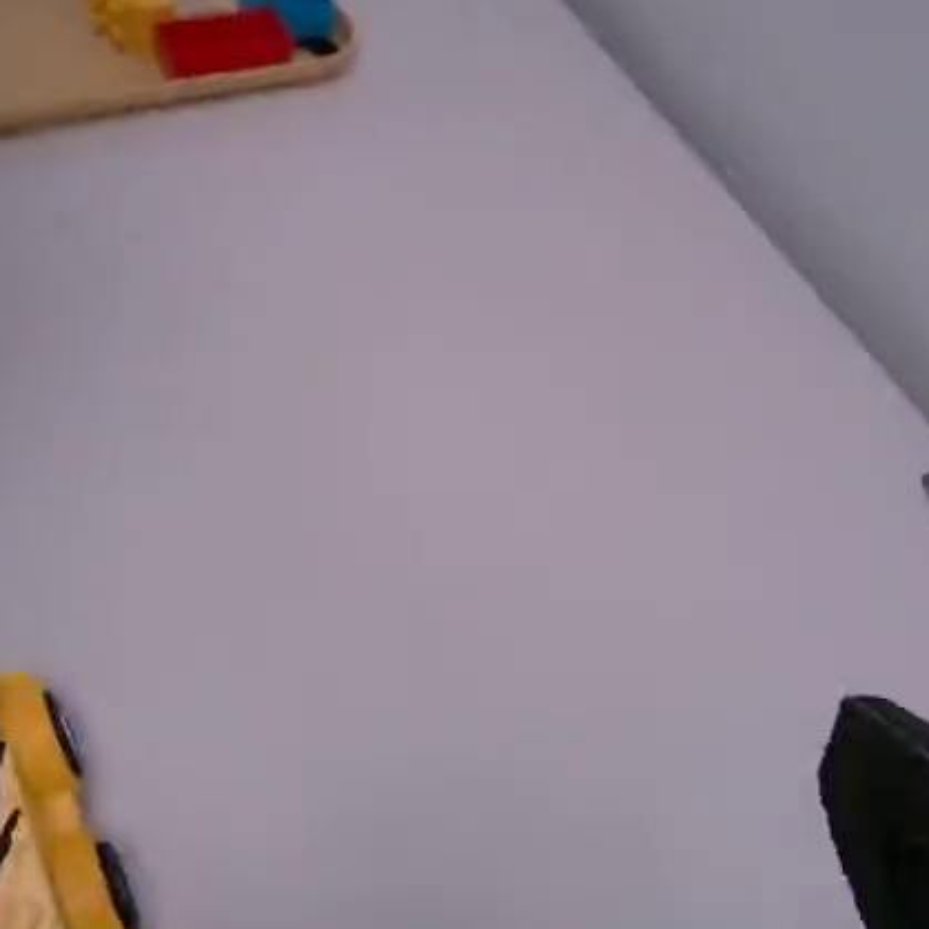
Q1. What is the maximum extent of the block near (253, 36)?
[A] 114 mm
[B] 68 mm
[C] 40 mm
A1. [B]

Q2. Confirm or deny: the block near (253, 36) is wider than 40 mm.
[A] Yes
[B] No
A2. [B]

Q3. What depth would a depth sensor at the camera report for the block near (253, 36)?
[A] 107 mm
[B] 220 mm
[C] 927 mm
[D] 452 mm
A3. [D]

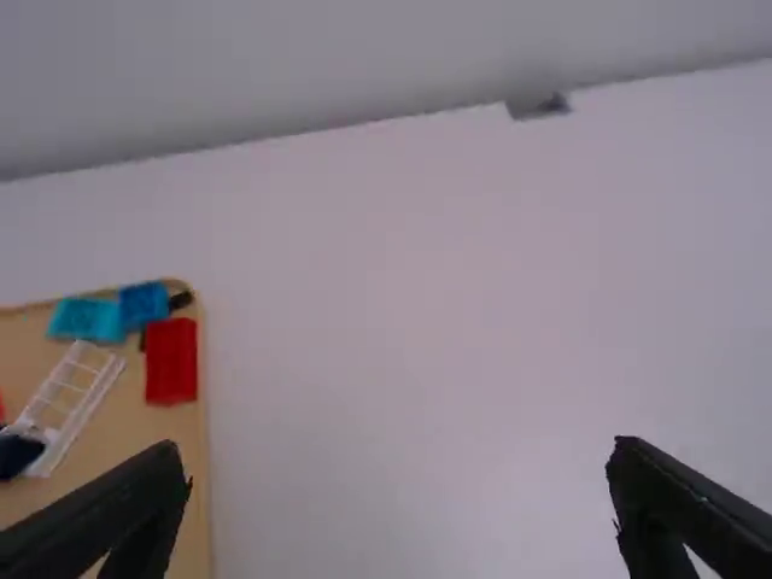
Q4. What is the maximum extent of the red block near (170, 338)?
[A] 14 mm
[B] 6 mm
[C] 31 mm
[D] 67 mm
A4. [D]

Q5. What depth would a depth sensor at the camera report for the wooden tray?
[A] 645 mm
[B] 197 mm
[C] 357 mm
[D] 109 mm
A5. [C]

